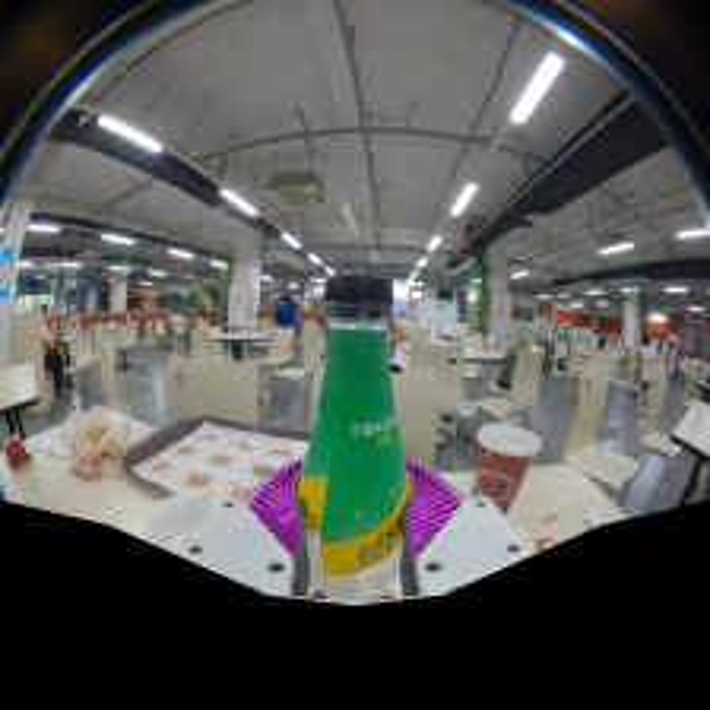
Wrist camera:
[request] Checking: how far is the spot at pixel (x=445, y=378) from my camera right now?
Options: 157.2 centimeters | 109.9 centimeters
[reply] 157.2 centimeters
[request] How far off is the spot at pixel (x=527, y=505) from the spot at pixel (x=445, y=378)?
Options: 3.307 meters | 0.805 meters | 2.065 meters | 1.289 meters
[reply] 1.289 meters
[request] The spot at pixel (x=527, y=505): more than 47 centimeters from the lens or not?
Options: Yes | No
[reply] No
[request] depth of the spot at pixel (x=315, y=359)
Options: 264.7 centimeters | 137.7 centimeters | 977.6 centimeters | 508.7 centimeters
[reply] 264.7 centimeters
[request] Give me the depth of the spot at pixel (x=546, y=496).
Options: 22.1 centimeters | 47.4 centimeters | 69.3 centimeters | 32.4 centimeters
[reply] 32.4 centimeters
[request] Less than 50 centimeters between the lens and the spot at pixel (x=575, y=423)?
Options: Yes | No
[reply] No
